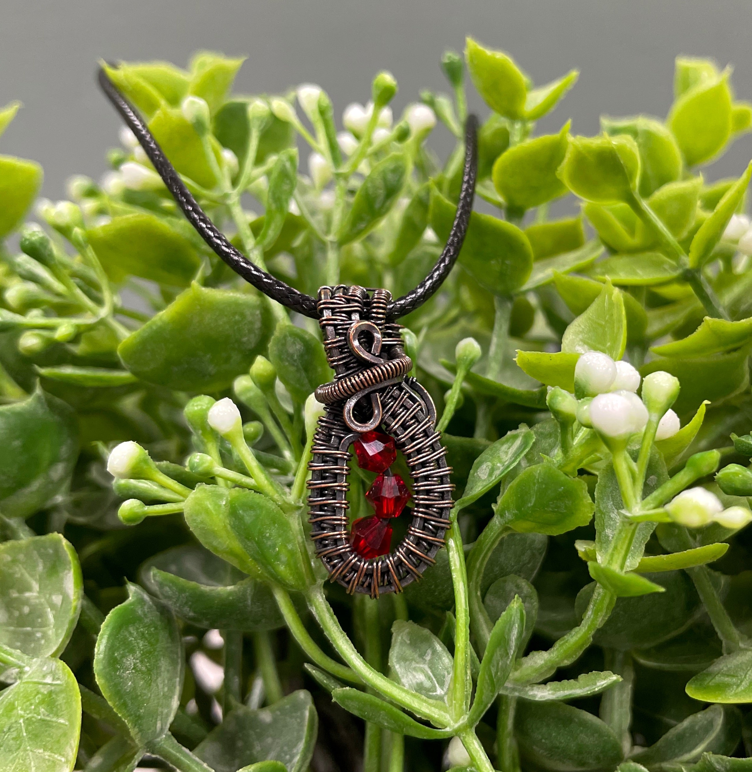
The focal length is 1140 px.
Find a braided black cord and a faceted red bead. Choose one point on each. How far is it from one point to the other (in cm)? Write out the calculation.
Braided black cord: at (268, 278), depth ~ 17.1 cm
Faceted red bead: at (388, 495), depth ~ 15.5 cm
Difference across the image ~ 3.6 cm
Depth difference = 17.1 - 15.5 = 1.6 cm
Total distance = sqrt(difference across the image**2 + depth difference**2) = sqrt(3.6**2 + 1.6**2) = 3.9 cm
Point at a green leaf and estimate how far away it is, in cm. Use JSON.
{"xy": [140, 664], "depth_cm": 14.7}
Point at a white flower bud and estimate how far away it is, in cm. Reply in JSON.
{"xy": [694, 507], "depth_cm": 12.6}
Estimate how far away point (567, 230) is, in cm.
19.6
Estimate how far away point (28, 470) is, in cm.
16.5
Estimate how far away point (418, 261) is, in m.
0.202
